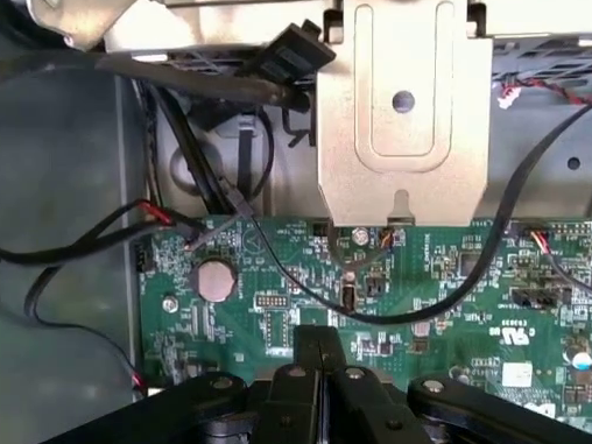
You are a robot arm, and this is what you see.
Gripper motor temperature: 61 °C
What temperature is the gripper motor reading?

61 °C.

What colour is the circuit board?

Green.

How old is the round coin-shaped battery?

Can't tell from the photo.

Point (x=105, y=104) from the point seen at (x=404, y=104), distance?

14.0 cm

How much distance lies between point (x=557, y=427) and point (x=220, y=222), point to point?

16.7 cm

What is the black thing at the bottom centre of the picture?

It's the robot's or hand-held tool's gripper.

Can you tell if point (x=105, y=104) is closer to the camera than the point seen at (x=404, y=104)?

no

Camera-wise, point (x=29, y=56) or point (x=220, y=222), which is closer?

point (x=29, y=56)

